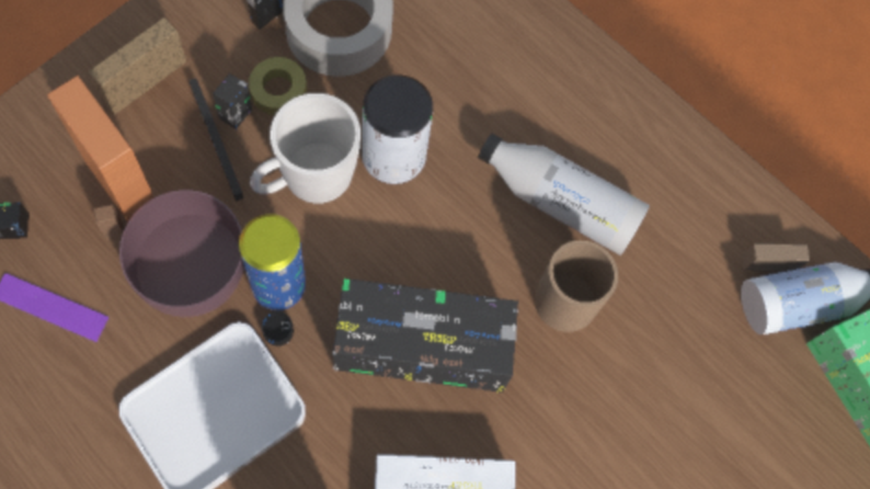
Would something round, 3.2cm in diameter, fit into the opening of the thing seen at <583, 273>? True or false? true
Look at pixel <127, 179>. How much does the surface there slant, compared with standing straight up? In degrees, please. 0 deg
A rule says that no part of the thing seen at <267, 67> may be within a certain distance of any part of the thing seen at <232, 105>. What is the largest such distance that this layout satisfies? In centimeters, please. 0.6cm
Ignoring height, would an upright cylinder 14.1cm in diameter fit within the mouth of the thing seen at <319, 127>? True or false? false
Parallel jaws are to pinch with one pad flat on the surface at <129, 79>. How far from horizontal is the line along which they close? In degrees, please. 1 deg
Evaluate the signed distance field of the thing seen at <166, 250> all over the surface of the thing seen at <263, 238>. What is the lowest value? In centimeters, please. 0.6cm
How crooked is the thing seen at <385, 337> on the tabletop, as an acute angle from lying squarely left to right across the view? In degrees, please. 6 deg
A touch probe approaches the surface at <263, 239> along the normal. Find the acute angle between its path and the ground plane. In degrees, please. 90 deg
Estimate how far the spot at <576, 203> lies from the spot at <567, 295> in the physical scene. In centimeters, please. 9.2cm
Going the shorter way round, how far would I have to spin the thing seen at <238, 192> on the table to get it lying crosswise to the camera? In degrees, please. 66 deg
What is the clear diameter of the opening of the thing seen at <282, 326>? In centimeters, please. 2.8cm
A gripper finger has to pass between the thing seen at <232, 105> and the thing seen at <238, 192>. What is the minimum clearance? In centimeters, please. 0.7cm
